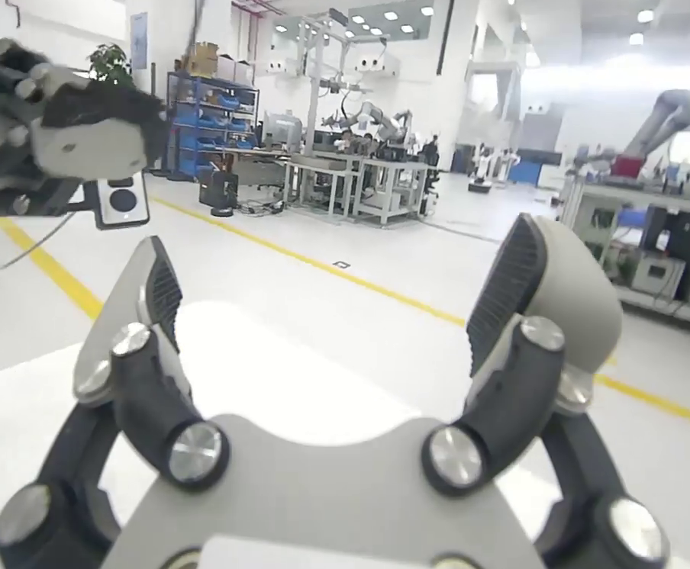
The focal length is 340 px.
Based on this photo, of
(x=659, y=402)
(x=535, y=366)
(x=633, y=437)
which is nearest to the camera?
(x=535, y=366)

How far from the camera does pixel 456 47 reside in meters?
5.526

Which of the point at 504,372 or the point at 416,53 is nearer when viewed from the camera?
the point at 504,372

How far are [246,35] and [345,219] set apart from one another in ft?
15.269

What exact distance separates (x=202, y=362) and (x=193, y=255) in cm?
222.9

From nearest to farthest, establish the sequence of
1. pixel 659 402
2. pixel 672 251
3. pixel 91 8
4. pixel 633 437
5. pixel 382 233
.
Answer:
pixel 633 437, pixel 659 402, pixel 672 251, pixel 382 233, pixel 91 8

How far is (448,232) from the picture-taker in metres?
4.392

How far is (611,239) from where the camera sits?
2.741 m

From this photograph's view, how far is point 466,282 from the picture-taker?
2.957 m

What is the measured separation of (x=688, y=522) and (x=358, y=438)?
1.394 m

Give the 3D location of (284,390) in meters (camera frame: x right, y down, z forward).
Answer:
(-0.093, 0.151, 0.552)

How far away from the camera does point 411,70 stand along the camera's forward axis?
18.967 feet

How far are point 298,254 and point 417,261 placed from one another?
43.46 inches

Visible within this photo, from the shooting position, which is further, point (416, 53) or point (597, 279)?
point (416, 53)

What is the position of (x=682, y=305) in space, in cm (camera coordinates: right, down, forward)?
(227.4, 10.1, 249.8)

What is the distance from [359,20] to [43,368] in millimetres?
7245

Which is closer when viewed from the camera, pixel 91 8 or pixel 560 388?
pixel 560 388

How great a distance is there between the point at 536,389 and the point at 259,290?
227.5 centimetres

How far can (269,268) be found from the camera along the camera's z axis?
258.4 cm

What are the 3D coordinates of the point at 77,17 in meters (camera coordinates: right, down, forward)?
(-4.447, -4.383, 4.630)

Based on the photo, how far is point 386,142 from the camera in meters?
3.962

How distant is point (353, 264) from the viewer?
2.943 m

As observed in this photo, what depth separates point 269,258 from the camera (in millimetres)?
2780
